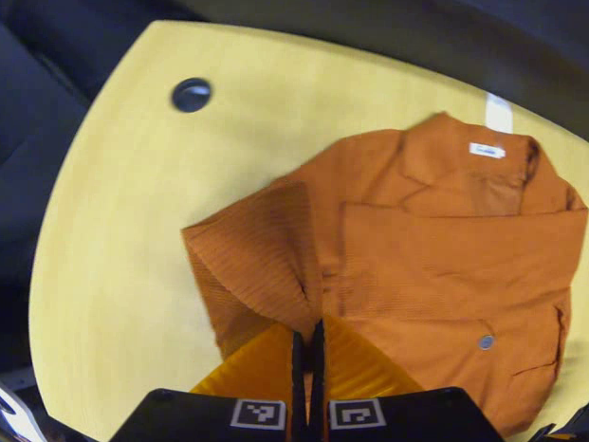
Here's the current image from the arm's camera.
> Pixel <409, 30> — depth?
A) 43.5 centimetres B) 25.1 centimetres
B) 25.1 centimetres
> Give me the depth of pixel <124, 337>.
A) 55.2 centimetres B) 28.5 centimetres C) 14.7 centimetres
B) 28.5 centimetres
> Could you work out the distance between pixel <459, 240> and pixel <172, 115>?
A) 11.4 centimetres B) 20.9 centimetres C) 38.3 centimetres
C) 38.3 centimetres
